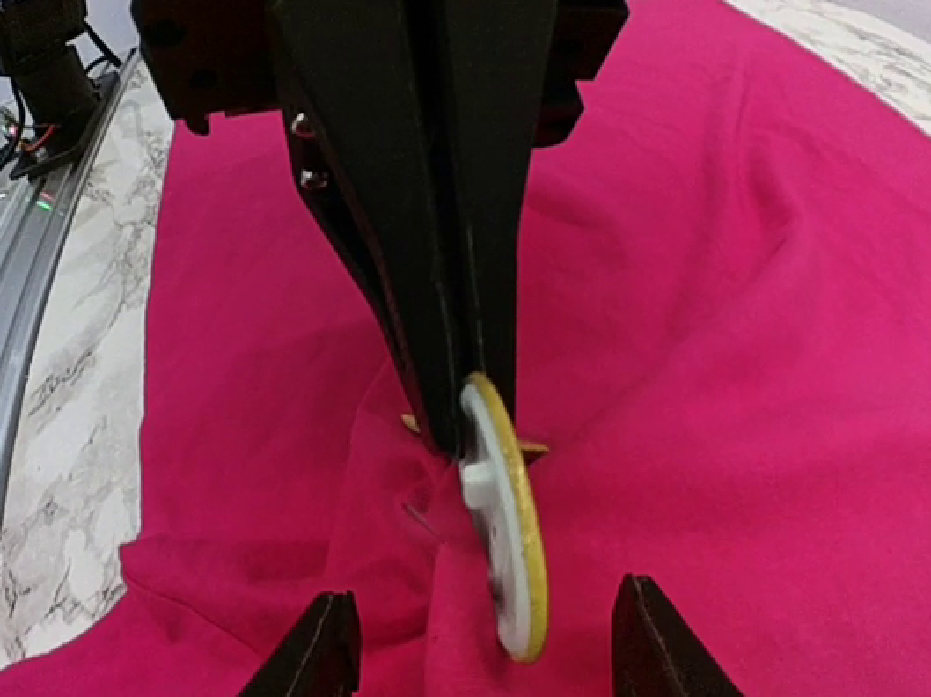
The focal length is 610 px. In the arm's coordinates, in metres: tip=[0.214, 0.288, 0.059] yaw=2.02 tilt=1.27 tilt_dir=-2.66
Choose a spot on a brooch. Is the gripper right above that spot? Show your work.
Brooch: pixel (509, 546)
Spot straight below the gripper: (489, 676)
Offset right in the picture ≈ 0.008 m
Offset up in the picture ≈ 0.002 m
Picture right, in the arm's axes = (cos(yaw), sin(yaw)) = (cos(2.02), sin(2.02)) = (-0.434, 0.901)
Picture up, in the arm's axes = (-sin(yaw), cos(yaw)) = (-0.901, -0.434)
Move = offset right * picture right + offset up * picture up = 0.008 * (-0.434, 0.901) + 0.002 * (-0.901, -0.434) = (-0.005, 0.006) m
Target = tip + move = (0.214, 0.288) + (-0.005, 0.006) = (0.209, 0.294) m
Length of the move = sqrt((-0.005)^2 + 0.006^2) = 0.008 m
Lined up (within 0.02 m)? 0.008 < 0.02, so yes
